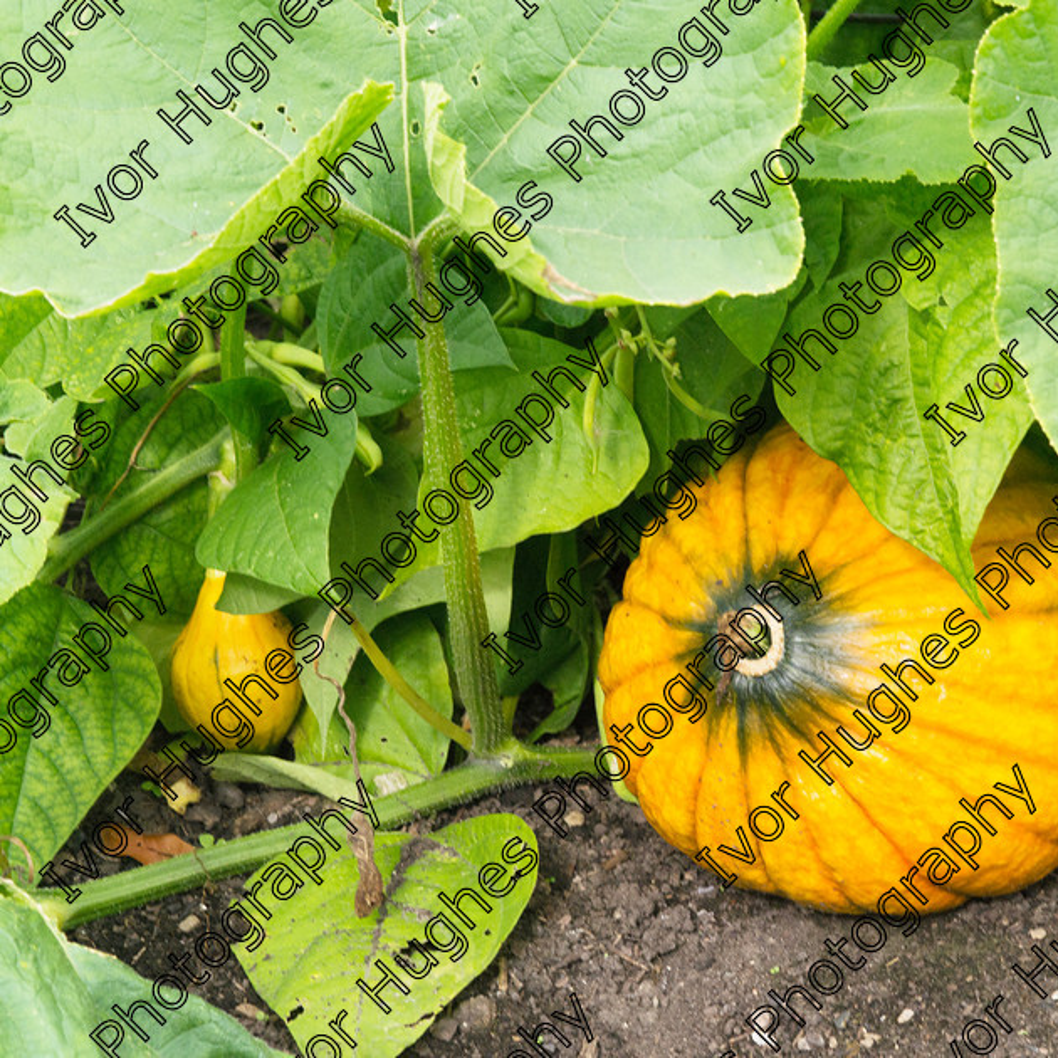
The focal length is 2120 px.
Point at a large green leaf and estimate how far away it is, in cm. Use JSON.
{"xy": [907, 377], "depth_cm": 98.3}
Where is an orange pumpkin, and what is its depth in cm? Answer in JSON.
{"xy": [832, 669], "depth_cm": 105.6}
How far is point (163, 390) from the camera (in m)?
1.19
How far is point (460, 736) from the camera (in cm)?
114.4
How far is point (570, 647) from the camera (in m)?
1.23
